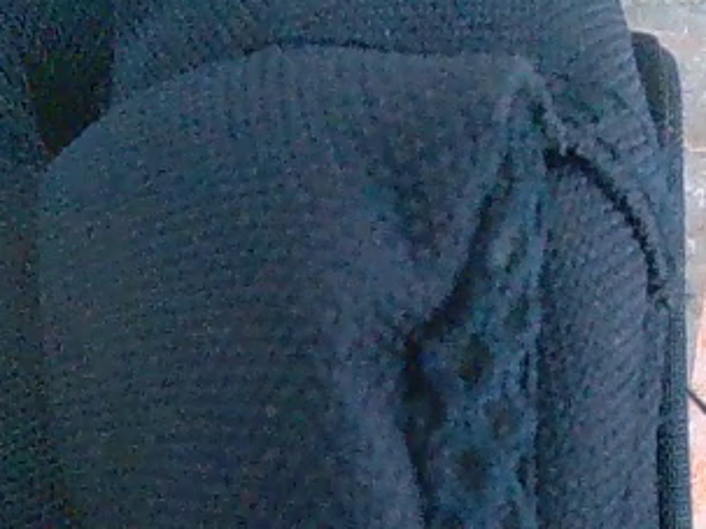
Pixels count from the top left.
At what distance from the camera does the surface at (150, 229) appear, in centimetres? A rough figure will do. Close to 7 cm.
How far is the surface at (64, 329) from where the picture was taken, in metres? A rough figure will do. The camera is 0.07 m from the surface at (64, 329).
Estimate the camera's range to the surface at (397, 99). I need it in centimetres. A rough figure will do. It's roughly 6 cm from the lens.
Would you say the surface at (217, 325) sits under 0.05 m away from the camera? No.
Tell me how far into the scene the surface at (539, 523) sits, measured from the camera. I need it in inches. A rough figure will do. 2 in from the camera.
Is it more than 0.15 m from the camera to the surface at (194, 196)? No.
